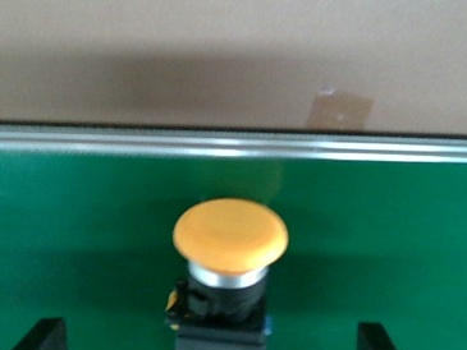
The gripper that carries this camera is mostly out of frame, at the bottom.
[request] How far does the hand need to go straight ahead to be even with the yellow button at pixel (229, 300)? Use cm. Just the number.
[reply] 2.4
